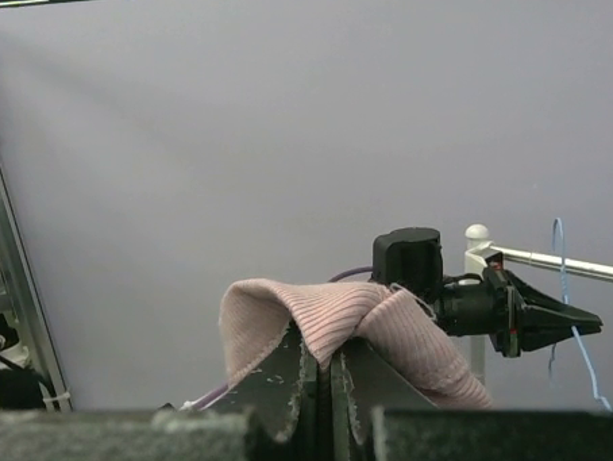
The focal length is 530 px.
depth at pixel (x=54, y=375) ... 82.0cm
pixel (x=380, y=137) range from camera ... 81.2cm
pixel (x=301, y=375) depth from viewpoint ... 9.2cm
camera range to pixel (x=334, y=15) ... 76.1cm
line length pixel (x=390, y=38) to pixel (x=161, y=85) ... 33.8cm
nearer the camera, pixel (x=446, y=395) or pixel (x=390, y=38) ... pixel (x=446, y=395)
depth at pixel (x=161, y=85) ... 75.8cm
Euclidean pixel (x=334, y=15)–pixel (x=380, y=137) ... 18.7cm
